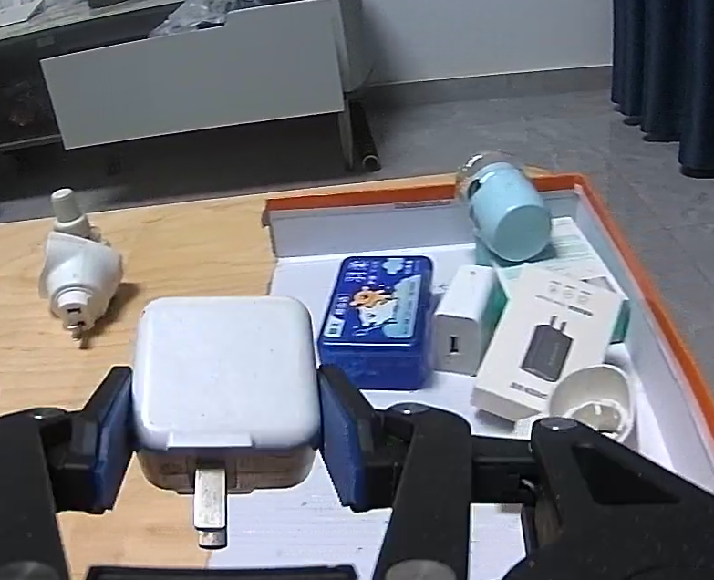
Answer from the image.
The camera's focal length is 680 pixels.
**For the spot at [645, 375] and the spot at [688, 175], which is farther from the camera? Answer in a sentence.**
When the spot at [645, 375] and the spot at [688, 175] are compared by camera distance, the farther is the spot at [688, 175].

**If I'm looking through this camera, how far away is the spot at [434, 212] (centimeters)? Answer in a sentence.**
From the look of it, the spot at [434, 212] is 47 centimetres from the camera.

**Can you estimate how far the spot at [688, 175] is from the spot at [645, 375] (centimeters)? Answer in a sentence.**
A straight line from the spot at [645, 375] to the spot at [688, 175] would be 121 centimetres long.

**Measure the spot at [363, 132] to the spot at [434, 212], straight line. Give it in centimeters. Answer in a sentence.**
Measured in 3D, the distance from the spot at [363, 132] to the spot at [434, 212] is 119 centimetres.

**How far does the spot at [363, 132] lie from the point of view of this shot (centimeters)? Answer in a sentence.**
The spot at [363, 132] sits 162 centimetres from the camera.

